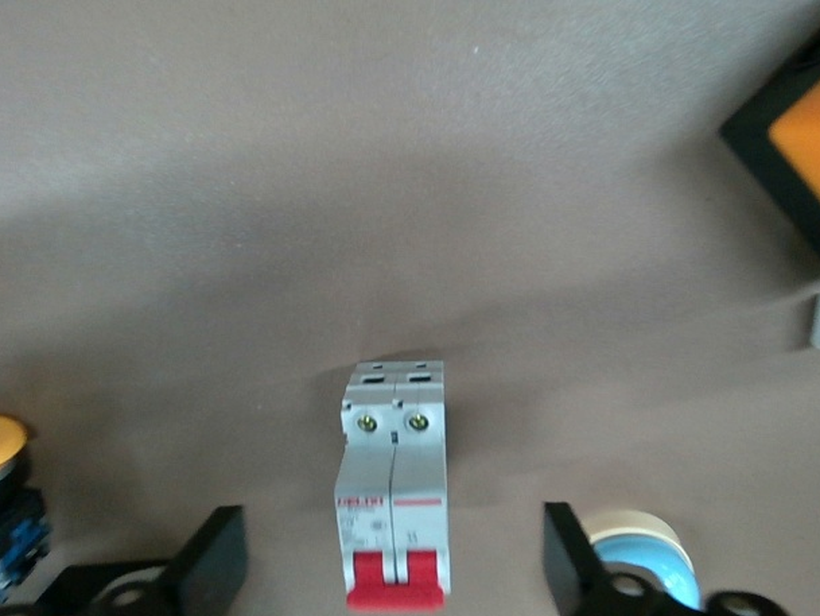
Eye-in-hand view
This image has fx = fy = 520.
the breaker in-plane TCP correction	right 0.0 centimeters, then up 0.5 centimeters
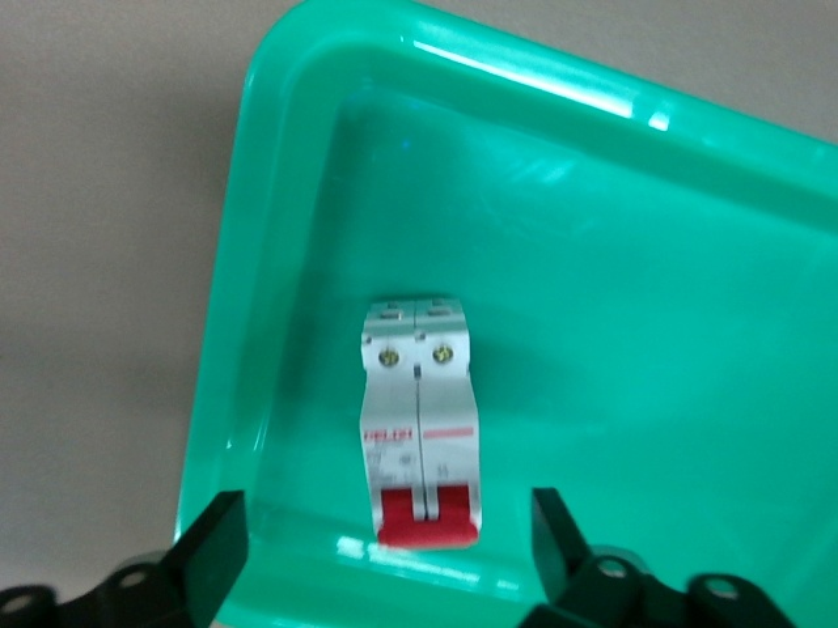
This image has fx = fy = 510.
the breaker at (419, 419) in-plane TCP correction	right 1.0 centimeters, then up 3.0 centimeters
